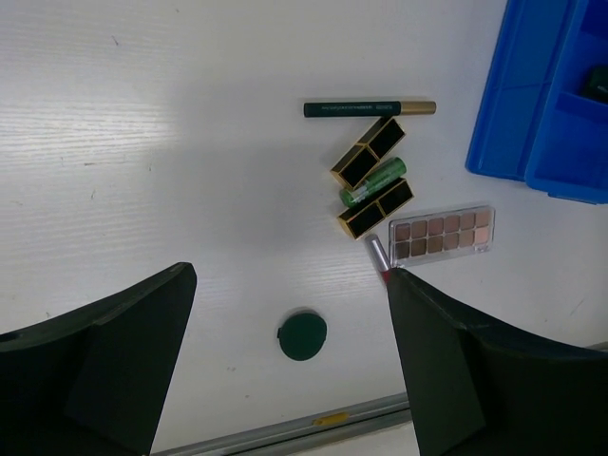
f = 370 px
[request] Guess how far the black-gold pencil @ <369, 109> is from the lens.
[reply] 34.0 centimetres
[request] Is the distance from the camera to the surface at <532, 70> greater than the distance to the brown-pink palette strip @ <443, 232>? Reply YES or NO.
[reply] NO
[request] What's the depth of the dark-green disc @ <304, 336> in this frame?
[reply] 38.9 centimetres
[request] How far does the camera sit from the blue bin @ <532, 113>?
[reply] 33.0 centimetres
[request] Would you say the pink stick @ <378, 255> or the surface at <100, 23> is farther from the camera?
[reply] the pink stick @ <378, 255>
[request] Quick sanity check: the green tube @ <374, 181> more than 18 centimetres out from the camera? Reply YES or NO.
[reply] YES
